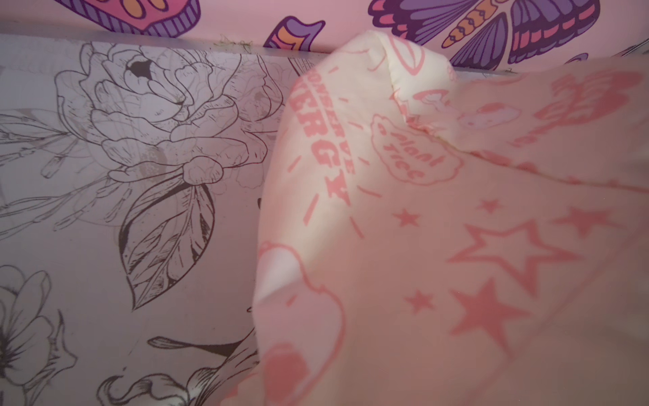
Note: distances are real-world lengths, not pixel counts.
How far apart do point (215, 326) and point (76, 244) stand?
78mm

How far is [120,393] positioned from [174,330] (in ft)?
0.092

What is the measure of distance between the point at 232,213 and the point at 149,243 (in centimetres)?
4.4

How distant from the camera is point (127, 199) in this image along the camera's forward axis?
0.124 m

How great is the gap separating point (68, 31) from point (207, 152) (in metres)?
0.126

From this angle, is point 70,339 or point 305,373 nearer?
point 305,373

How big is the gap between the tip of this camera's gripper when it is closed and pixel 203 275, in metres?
0.068

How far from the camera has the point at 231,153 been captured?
5.94 inches

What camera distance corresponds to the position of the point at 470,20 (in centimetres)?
25.3

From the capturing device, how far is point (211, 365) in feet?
0.367

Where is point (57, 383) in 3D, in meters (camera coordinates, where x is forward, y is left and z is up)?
(0.095, 0.108, -0.072)

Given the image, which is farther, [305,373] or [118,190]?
[118,190]

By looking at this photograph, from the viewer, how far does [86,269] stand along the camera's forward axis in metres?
0.109

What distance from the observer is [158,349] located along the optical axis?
0.108 meters

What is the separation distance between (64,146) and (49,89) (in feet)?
0.119

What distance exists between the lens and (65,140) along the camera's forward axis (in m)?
0.124

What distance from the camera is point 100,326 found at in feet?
0.342

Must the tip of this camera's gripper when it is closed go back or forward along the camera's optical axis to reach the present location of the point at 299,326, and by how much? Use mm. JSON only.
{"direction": "back", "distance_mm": 35}

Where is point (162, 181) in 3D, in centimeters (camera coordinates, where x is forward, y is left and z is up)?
(13.3, 8.9, 1.0)

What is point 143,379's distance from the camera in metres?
0.103

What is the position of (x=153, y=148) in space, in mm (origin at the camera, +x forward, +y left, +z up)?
(137, 98, 29)

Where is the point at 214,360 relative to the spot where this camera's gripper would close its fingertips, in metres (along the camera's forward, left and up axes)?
(0.018, 0.051, -0.025)

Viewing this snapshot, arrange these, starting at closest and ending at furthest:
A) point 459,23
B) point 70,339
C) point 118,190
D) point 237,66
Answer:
point 70,339
point 118,190
point 237,66
point 459,23

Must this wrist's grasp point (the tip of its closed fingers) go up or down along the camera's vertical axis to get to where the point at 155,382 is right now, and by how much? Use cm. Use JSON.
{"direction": "down", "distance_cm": 2.8}

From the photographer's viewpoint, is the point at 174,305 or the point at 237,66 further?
the point at 237,66

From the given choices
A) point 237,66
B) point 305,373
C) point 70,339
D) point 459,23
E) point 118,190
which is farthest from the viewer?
point 459,23

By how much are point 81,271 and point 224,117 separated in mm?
110
